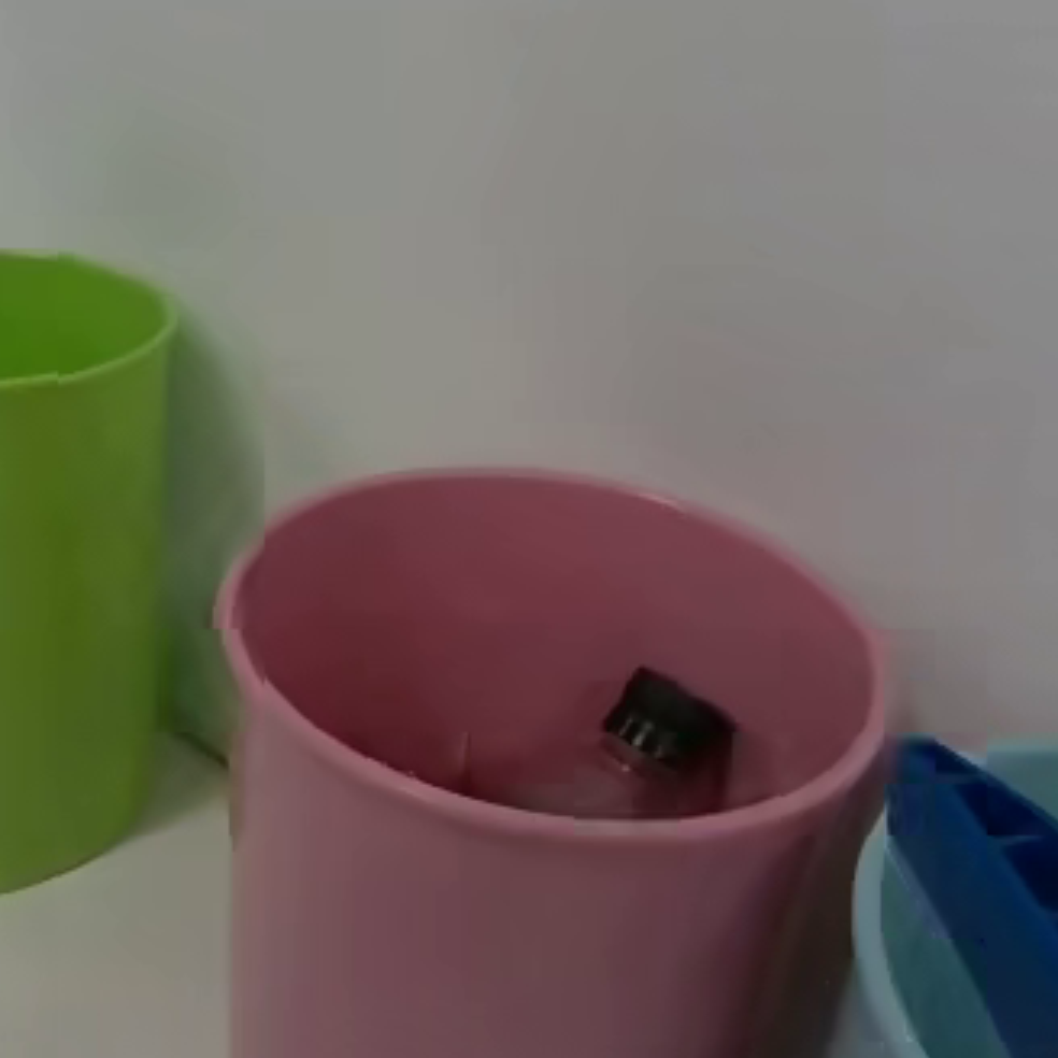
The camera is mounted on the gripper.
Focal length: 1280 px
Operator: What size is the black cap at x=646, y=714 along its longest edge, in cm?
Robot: 3.2
